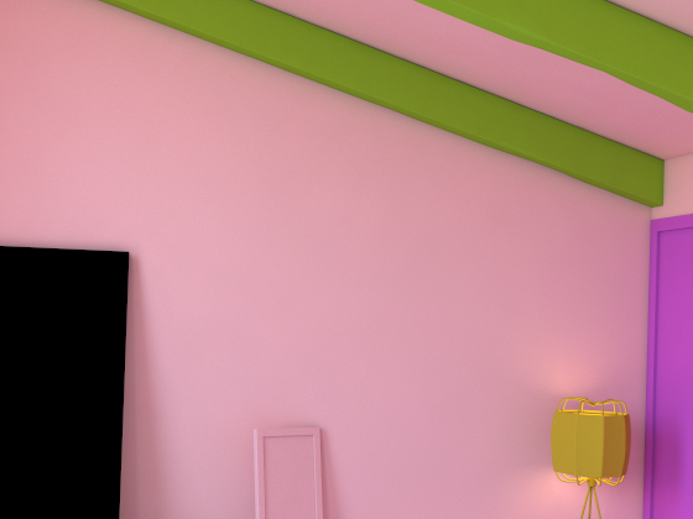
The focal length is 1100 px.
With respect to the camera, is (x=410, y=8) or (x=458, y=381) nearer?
(x=410, y=8)

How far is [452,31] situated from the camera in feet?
18.4

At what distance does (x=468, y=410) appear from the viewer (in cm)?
641

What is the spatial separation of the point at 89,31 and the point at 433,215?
7.12 feet

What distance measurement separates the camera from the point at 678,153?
254 inches

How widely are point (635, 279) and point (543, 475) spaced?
1.33 metres

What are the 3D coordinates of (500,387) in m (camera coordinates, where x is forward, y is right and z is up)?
(6.47, 0.91, -0.76)

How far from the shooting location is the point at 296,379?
6156 mm

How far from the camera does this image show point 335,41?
616cm

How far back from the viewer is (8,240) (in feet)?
19.0

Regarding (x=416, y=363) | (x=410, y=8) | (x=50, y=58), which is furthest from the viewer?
(x=416, y=363)

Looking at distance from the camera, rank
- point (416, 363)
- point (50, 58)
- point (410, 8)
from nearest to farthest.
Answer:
point (410, 8), point (50, 58), point (416, 363)

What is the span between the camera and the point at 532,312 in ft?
21.5

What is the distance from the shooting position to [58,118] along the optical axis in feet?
19.3

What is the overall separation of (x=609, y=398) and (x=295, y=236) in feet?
7.15

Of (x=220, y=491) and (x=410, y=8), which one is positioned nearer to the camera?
(x=410, y=8)

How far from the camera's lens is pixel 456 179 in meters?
6.45

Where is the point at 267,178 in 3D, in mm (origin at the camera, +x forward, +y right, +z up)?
(6167, -439, 453)

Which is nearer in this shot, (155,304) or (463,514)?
(155,304)

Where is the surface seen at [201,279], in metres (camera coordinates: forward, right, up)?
(6.05, -0.80, -0.11)

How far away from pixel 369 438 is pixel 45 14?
2.92 m

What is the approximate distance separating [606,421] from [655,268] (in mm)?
1143

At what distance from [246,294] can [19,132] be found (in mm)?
1478
